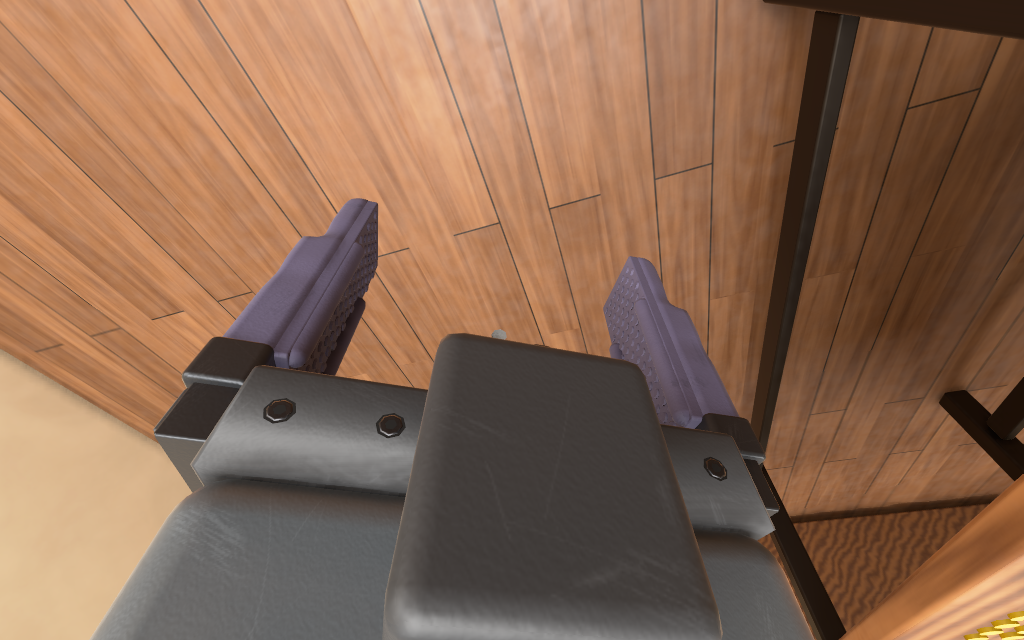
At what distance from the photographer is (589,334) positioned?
128.8 centimetres

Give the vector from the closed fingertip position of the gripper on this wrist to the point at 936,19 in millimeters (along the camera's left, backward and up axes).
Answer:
(-452, -261, 293)

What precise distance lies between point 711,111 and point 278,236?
3.591ft

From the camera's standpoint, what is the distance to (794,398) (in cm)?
150.1

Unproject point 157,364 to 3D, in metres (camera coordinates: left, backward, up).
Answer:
(1.259, -1.406, -0.158)

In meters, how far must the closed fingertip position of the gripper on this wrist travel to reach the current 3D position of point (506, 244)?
0.929

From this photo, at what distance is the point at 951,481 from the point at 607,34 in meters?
2.630

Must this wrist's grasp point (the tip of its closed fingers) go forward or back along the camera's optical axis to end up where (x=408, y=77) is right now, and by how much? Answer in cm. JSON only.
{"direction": "forward", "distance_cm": 65.3}

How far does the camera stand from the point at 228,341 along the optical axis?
0.268 feet

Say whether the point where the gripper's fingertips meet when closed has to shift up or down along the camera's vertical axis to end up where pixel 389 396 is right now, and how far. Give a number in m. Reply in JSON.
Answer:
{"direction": "down", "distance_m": 0.037}

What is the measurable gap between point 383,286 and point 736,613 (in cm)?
119.1

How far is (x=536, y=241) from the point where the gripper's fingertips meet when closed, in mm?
926

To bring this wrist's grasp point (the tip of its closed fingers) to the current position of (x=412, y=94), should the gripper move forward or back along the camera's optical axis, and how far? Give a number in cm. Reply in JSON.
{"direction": "forward", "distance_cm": 67.4}

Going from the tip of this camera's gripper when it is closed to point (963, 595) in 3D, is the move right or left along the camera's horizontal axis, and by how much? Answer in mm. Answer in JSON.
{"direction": "right", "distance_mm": 598}

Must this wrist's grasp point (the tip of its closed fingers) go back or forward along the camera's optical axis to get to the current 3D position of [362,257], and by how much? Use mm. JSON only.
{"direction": "back", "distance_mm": 36}

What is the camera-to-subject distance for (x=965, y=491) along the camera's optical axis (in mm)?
1988

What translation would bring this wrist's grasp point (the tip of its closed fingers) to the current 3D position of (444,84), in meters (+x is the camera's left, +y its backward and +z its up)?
(0.135, -0.661, 0.463)

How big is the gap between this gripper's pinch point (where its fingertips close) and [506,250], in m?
0.939

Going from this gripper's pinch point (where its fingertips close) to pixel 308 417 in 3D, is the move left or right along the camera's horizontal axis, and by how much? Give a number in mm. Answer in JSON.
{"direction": "left", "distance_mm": 29}

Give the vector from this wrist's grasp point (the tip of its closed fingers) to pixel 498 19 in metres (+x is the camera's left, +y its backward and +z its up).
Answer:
(0.021, -0.589, 0.542)
